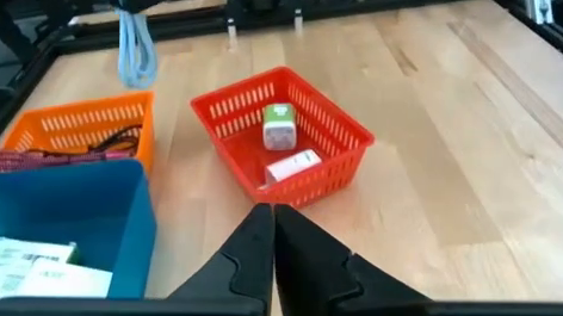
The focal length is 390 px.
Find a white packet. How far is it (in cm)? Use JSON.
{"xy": [294, 165], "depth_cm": 32.4}
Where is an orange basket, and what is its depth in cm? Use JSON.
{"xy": [79, 129], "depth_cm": 44.3}
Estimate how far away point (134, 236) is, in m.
0.28
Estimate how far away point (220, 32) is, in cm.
64.7
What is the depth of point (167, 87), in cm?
53.8
